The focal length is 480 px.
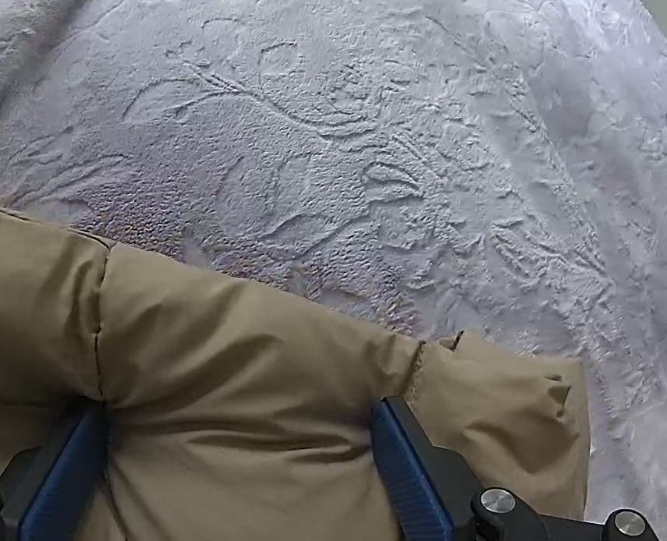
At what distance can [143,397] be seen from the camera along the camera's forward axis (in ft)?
0.333

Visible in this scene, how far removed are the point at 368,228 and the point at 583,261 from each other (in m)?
0.155

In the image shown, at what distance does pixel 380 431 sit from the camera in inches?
4.17

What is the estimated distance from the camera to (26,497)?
6.3cm

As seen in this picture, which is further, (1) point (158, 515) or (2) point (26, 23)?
(2) point (26, 23)

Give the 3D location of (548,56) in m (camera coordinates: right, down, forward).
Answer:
(0.185, -0.173, 0.344)

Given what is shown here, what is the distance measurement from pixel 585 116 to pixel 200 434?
14.72 inches

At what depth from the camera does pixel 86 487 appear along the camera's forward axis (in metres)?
0.087

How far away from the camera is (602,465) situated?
0.791ft

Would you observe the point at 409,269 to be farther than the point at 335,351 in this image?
Yes

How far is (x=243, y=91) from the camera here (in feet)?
0.739

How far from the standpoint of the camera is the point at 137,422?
0.104 m

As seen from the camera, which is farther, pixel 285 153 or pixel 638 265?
pixel 638 265

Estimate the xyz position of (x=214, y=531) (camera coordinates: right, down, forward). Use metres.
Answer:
(-0.025, 0.059, 0.096)

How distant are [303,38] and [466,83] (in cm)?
11.3

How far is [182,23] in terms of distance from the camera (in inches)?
8.72

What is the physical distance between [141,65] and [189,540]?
0.208 meters
